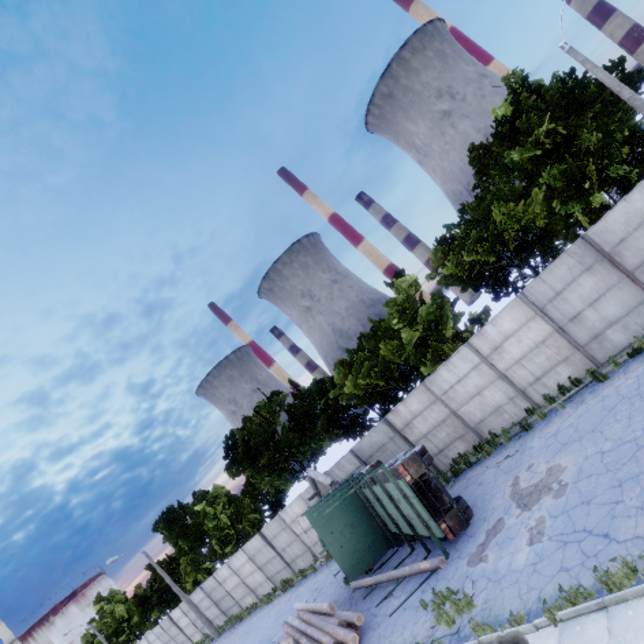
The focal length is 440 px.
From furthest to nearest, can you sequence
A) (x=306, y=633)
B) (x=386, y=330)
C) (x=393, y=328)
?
(x=386, y=330) > (x=393, y=328) > (x=306, y=633)

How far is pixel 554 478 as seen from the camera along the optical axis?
11681 millimetres

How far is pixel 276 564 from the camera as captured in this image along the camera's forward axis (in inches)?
1136

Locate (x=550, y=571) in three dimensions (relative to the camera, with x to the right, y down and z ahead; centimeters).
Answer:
(485, 527, 891)

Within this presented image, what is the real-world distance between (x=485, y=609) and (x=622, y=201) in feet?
39.8

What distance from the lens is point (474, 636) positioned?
9265 mm

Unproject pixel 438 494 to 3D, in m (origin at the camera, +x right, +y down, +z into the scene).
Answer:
(3.83, 5.64, 13.92)

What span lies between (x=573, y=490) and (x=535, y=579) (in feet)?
8.38

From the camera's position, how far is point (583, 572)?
26.7ft

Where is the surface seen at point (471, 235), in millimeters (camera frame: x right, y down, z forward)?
(6052, -3455, 17509)

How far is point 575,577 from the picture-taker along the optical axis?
820 centimetres

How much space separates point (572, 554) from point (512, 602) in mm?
1677

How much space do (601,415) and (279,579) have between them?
2508 centimetres

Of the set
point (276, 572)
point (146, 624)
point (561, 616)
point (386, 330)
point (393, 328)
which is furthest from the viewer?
point (146, 624)

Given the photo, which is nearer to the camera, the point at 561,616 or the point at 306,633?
the point at 561,616

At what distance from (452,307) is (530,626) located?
14.0 m

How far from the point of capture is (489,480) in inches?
595

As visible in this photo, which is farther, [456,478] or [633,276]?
[456,478]

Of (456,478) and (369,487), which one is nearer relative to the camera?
(369,487)

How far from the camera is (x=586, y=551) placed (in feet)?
27.9

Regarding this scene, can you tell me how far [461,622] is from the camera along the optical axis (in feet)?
32.8

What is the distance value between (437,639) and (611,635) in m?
4.26

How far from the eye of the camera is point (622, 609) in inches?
268
